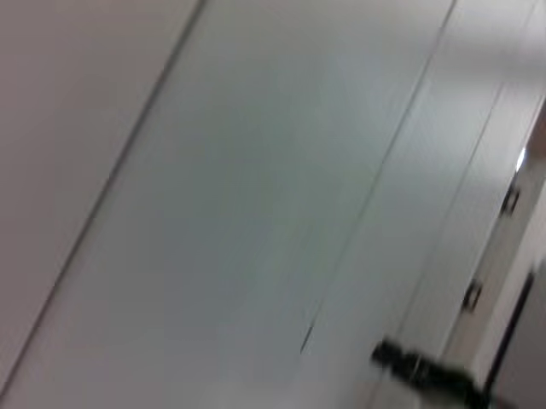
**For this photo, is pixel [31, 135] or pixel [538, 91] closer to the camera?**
Pixel [31, 135]

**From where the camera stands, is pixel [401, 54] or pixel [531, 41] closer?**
Pixel [401, 54]

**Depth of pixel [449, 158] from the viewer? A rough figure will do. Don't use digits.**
Twenty-five inches

